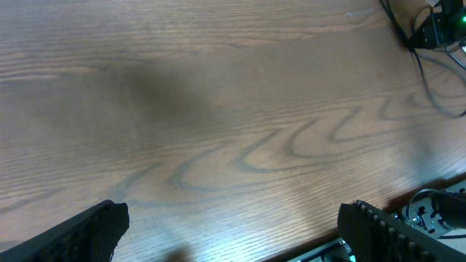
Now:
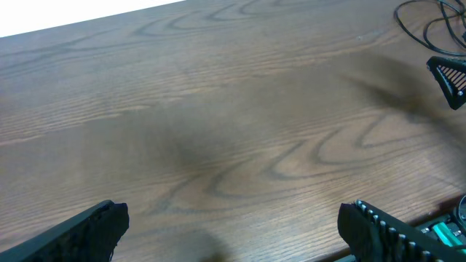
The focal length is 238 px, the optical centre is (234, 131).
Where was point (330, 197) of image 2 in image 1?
[298, 192]
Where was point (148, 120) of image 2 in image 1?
[97, 88]
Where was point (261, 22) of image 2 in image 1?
out of view
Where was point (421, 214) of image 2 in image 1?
hidden
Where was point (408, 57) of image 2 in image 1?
[391, 45]
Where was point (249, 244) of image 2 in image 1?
[213, 240]
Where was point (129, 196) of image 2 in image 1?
[73, 186]
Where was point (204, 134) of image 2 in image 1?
[169, 113]
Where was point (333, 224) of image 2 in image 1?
[298, 219]
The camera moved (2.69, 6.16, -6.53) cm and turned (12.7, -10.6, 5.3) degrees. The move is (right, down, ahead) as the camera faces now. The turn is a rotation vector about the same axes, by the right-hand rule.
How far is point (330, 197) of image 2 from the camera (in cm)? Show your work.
Match in image 1: (298, 192)
Lens distortion: small
With the camera's turn undone = (298, 192) rotated by (-12.7, 10.6, -5.3) degrees = (366, 250)
Parallax in y = 250 - 197 = 53 px
Pixels from centre = 250 - 131 = 119 px
Depth = (focal length · move down - pixels from centre · move ahead) / parallax = (238 · 6.16 - 119 · (-6.53)) / 53 = (1466.08 - (-777.07)) / 53 = 2243.15 / 53 = 42.3 cm
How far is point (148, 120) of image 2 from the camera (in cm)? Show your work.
Match in image 1: (97, 88)
Lens distortion: small
With the camera's turn undone = (97, 88) rotated by (-12.7, 10.6, -5.3) degrees = (151, 152)
Parallax in y = 152 - 120 = 32 px
Pixels from centre = 152 - 131 = 21 px
Depth = (focal length · move down - pixels from centre · move ahead) / parallax = (238 · 6.16 - 21 · (-6.53)) / 32 = (1466.08 - (-137.13)) / 32 = 1603.21 / 32 = 50.1 cm
